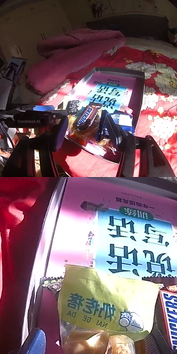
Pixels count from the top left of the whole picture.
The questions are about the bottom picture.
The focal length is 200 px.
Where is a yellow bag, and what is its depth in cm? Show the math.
Location: (101, 308)
Edge pixels: (100, 330), (113, 275)
Apparent span = sqrt((113 - 100)^2 + (330 - 275)^2) = 57 px
Real span ≈ 3.3 cm
Distance from the camera = focal length * real span / apparent span = 200 * 3.3 / 57 = 11.6 cm
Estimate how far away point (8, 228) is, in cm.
22.2
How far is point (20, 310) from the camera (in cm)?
17.0
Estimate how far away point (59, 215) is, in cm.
23.3
